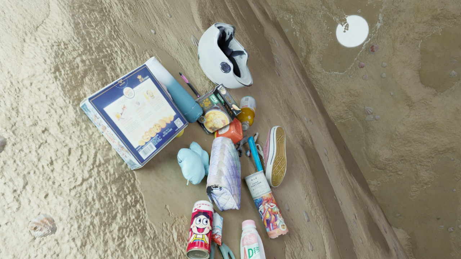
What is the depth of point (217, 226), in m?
0.827
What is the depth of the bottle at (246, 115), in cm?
130.1
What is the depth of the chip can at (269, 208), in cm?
109.5
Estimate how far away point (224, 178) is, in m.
0.910
